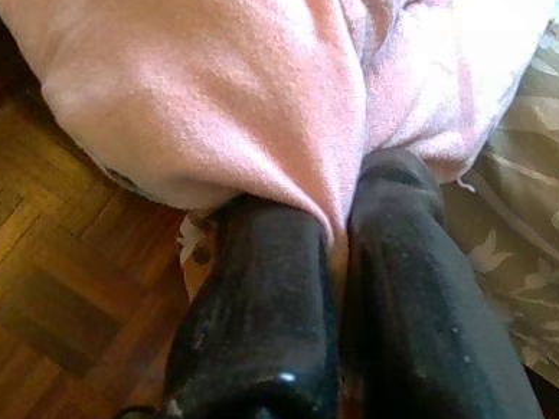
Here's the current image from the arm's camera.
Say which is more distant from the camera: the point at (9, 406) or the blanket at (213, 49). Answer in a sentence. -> Between the point at (9, 406) and the blanket at (213, 49), the one lying at greater depth is the point at (9, 406).
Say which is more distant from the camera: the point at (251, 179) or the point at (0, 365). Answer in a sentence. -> Between the point at (251, 179) and the point at (0, 365), the one lying at greater depth is the point at (0, 365).
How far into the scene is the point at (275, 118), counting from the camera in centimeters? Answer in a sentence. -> The z-distance from the camera to the point at (275, 118) is 7.3 cm.
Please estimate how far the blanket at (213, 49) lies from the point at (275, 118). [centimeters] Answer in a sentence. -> The estimated distance from the point at (275, 118) to the blanket at (213, 49) is 1.3 cm.
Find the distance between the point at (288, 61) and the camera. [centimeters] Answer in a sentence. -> The camera sees the point at (288, 61) at a depth of 7.5 cm.
